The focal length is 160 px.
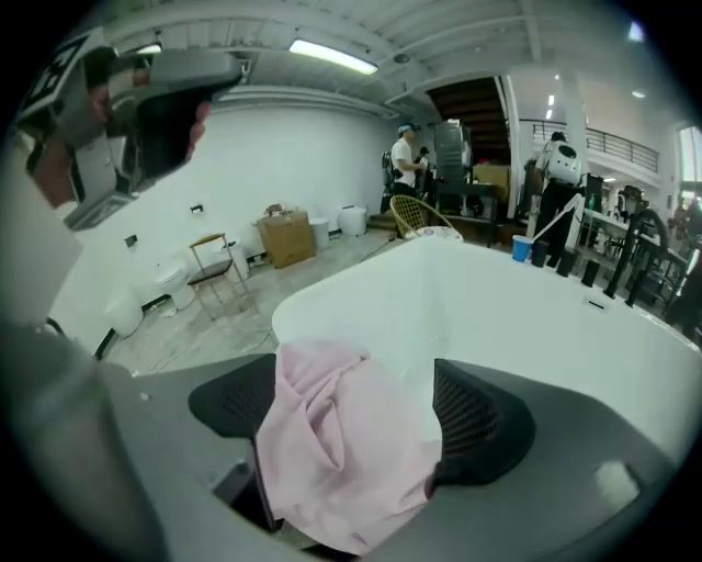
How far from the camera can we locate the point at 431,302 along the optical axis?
0.672 meters

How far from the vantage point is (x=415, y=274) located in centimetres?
64.1

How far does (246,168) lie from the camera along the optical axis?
6.525 feet

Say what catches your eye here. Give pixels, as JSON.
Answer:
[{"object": "cloth", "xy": [339, 439]}]

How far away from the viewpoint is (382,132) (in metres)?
3.065

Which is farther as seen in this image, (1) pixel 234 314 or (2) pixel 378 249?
(2) pixel 378 249

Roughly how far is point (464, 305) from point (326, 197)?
299.0 cm

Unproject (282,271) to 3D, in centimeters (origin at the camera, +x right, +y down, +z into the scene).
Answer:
(-92.7, -7.5, 207.3)

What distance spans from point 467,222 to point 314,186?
2573 mm

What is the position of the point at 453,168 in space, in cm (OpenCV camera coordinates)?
(168.4, -183.2, 225.1)

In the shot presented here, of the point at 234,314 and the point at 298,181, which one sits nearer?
the point at 234,314

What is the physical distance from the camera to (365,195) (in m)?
3.403

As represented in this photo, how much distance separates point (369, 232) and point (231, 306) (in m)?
2.549

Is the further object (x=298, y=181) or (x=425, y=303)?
(x=298, y=181)

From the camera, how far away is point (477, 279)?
52.9cm

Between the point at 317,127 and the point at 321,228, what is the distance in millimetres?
1933

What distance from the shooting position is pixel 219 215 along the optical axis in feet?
6.524

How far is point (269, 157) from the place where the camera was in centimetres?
212.5
